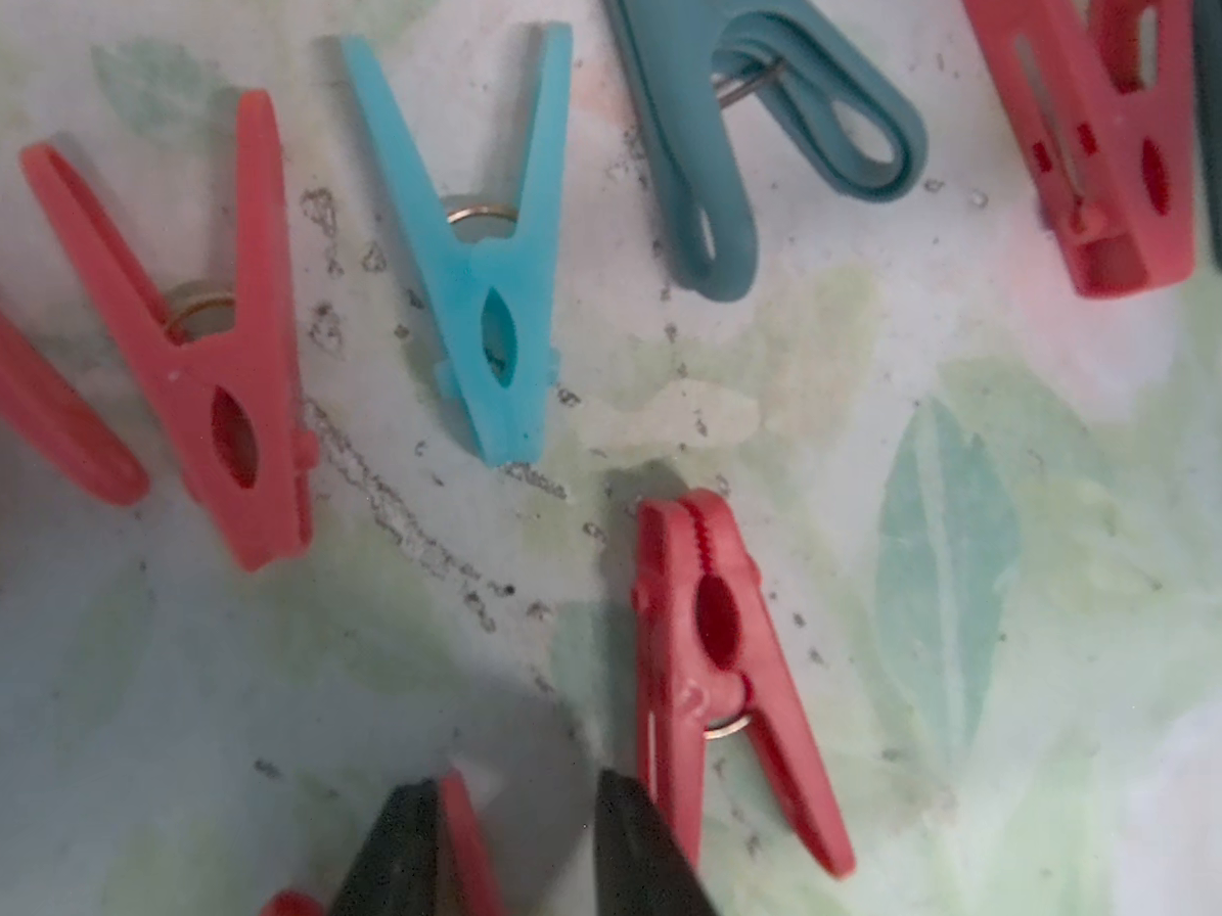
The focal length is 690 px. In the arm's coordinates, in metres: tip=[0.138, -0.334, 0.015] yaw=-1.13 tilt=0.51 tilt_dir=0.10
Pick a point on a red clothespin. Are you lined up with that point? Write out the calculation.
Red clothespin: at (483, 895)
Where the gripper would land: (513, 774)
Offset right in the picture: about -0.005 m
Offset up in the picture: about -0.014 m
Picture right, in the arm's axes = (cos(yaw), sin(yaw)) = (cos(-1.13), sin(-1.13)) = (0.427, -0.904)
Picture up, in the arm's axes = (-sin(yaw), cos(yaw)) = (0.904, 0.427)
Move = offset right * picture right + offset up * picture up = -0.005 * (0.427, -0.904) + (-0.014) * (0.904, 0.427) = (-0.015, -0.001) m
Goal = tip + move = (0.138, -0.334) + (-0.015, -0.001) = (0.123, -0.335) m
Length of the move = sqrt((-0.015)^2 + (-0.001)^2) = 0.015 m
Lined up (within 0.02 m)? 0.015 < 0.02, so yes
